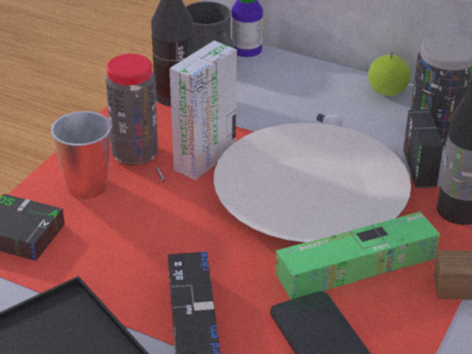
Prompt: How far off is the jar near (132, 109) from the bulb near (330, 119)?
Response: 0.29 metres

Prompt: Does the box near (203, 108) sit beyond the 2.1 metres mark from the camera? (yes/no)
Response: no

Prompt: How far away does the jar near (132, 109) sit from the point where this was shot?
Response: 1.32 metres

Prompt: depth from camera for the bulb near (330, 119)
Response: 1.44 metres

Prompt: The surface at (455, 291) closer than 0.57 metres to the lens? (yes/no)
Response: no

